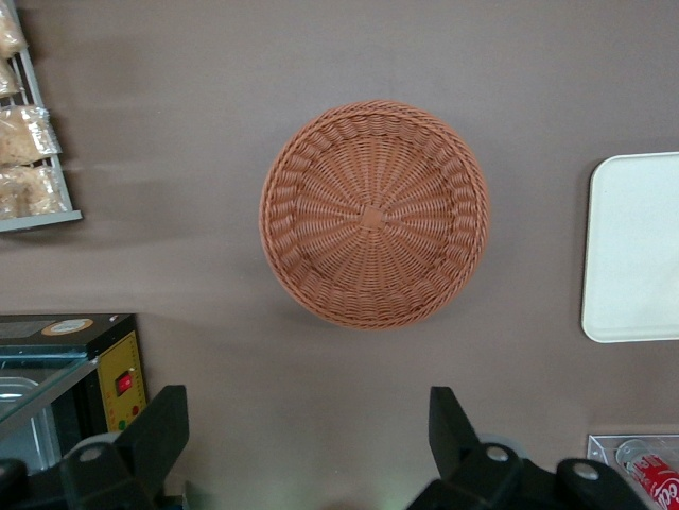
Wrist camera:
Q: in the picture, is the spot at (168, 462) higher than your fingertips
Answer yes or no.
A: No
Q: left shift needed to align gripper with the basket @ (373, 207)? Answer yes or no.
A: No
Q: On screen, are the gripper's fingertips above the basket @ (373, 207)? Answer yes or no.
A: No
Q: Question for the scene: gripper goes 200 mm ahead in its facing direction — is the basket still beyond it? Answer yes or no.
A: Yes
